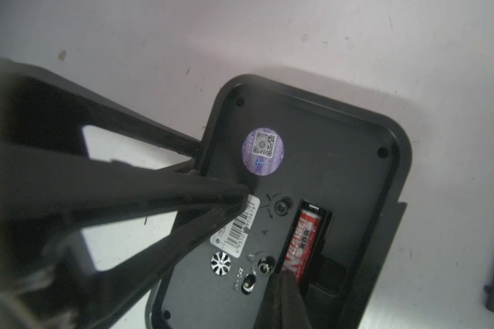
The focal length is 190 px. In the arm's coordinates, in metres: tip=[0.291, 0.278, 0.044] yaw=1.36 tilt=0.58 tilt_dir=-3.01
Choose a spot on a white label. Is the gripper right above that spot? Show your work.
White label: at (240, 231)
Spot straight below the gripper: (267, 270)
Gap right in the picture ≈ -0.016 m
Gap up in the picture ≈ 0.019 m
Picture right, in the arm's axes = (cos(yaw), sin(yaw)) = (cos(1.36), sin(1.36)) = (0.209, 0.978)
Picture up, in the arm's axes = (-sin(yaw), cos(yaw)) = (-0.978, 0.209)
Move = gap right × picture right + gap up × picture up = -0.016 × (0.209, 0.978) + 0.019 × (-0.978, 0.209) = (-0.022, -0.012) m
Goal = tip + move = (0.291, 0.278) + (-0.022, -0.012) = (0.269, 0.266) m
Distance to move = √((-0.022)² + (-0.012)²) = 0.025 m
Lined up (within 0.02 m)? 0.025 ≥ 0.02, so no
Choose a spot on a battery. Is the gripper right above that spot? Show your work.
Battery: at (303, 241)
Spot straight below the gripper: (267, 270)
Gap right in the picture ≈ 0.020 m
Gap up in the picture ≈ 0.018 m
Picture right, in the arm's axes = (cos(yaw), sin(yaw)) = (cos(1.36), sin(1.36)) = (0.209, 0.978)
Picture up, in the arm's axes = (-sin(yaw), cos(yaw)) = (-0.978, 0.209)
Move = gap right × picture right + gap up × picture up = 0.020 × (0.209, 0.978) + 0.018 × (-0.978, 0.209) = (-0.013, 0.023) m
Goal = tip + move = (0.291, 0.278) + (-0.013, 0.023) = (0.278, 0.301) m
Distance to move = √((-0.013)² + 0.023²) = 0.026 m
Lined up (within 0.02 m)? 0.026 ≥ 0.02, so no
